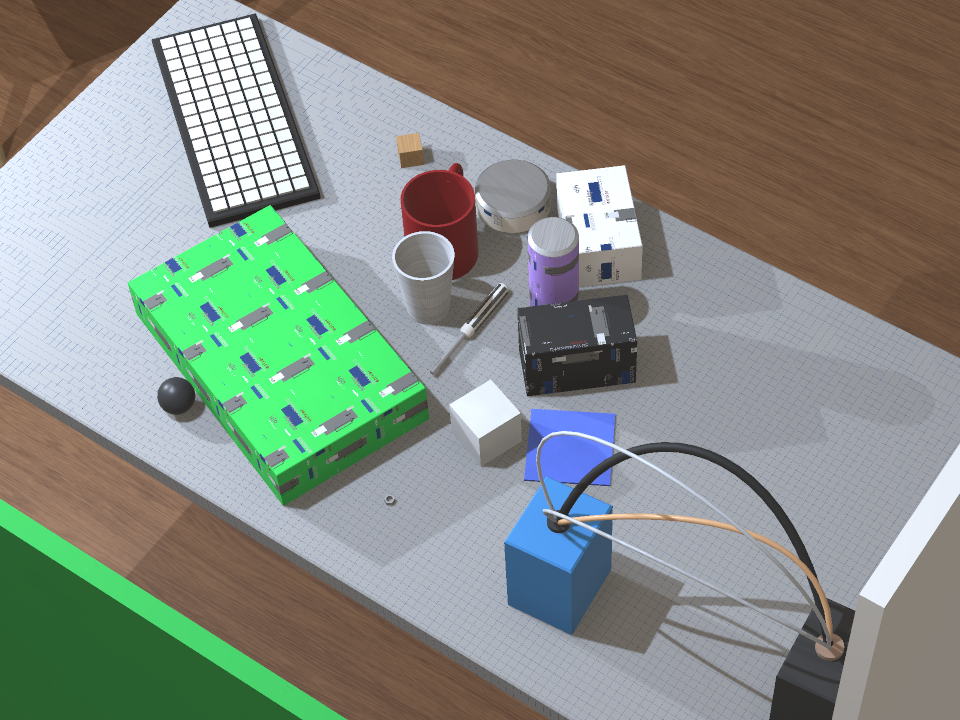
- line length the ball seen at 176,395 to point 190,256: 0.17 m
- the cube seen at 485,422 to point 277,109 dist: 0.53 m
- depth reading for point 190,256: 2.26 m
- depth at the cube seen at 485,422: 2.13 m
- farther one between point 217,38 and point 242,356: point 217,38
